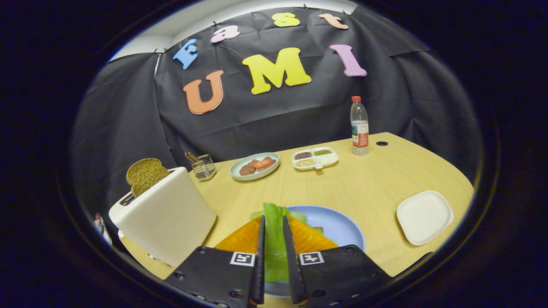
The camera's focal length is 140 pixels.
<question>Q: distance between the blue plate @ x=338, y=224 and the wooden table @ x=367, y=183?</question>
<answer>approx 167 millimetres</answer>
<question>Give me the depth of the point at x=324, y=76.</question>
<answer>Depth: 630 millimetres.</answer>
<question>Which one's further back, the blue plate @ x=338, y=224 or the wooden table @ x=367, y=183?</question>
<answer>I'd go with the wooden table.</answer>
